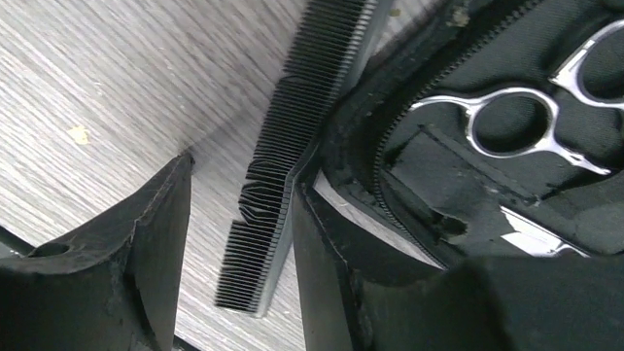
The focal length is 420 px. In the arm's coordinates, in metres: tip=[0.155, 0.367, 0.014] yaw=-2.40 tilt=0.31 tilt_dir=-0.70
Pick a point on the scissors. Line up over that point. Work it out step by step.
Scissors: pixel (567, 77)
Spot straight below the gripper: (242, 182)
Offset right in the image ≈ 0.088 m
Offset up in the image ≈ 0.049 m
Image right, in the arm's axes = (cos(yaw), sin(yaw)) = (cos(-2.40), sin(-2.40)) = (-0.737, -0.675)
Image up, in the arm's axes = (-sin(yaw), cos(yaw)) = (0.675, -0.737)
Move = offset right × image right + offset up × image up = 0.088 × (-0.737, -0.675) + 0.049 × (0.675, -0.737) = (-0.032, -0.096) m
Goal = tip + move = (0.155, 0.367) + (-0.032, -0.096) = (0.123, 0.271) m
Distance to move = √((-0.032)² + (-0.096)²) = 0.101 m
Lined up already (within 0.02 m)? 0.101 ≥ 0.02, so no
